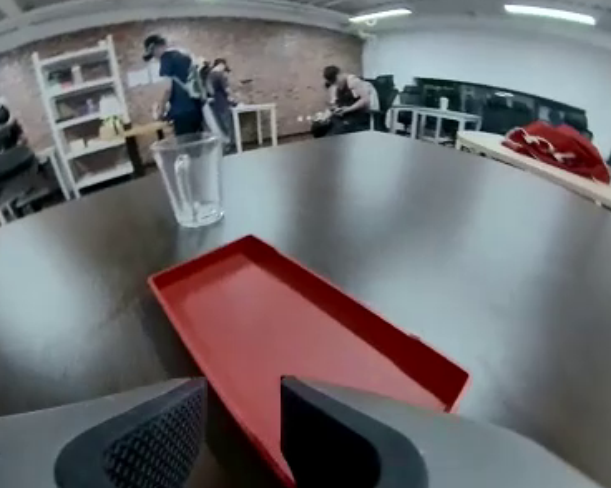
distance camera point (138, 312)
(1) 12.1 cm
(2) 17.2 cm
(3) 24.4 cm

2

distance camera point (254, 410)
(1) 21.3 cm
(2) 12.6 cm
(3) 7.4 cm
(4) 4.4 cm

2

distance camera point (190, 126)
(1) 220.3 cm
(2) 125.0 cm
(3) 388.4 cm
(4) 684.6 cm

1

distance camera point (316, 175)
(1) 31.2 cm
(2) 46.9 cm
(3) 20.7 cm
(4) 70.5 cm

2

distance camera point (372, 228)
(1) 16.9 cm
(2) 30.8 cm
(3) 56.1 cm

2

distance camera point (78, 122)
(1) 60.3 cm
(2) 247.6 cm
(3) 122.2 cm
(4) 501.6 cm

2

